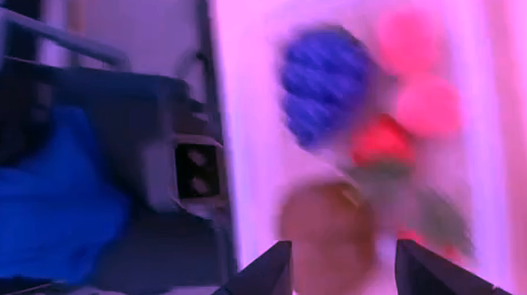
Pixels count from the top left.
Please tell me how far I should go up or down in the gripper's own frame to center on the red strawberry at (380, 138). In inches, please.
0.6 inches up.
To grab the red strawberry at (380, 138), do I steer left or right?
The red strawberry at (380, 138)? right.
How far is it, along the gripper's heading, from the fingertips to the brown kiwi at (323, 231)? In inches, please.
About 2.8 inches along the axis.
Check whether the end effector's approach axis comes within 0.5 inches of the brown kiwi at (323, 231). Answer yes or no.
no
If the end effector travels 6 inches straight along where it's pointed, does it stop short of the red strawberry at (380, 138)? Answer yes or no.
no
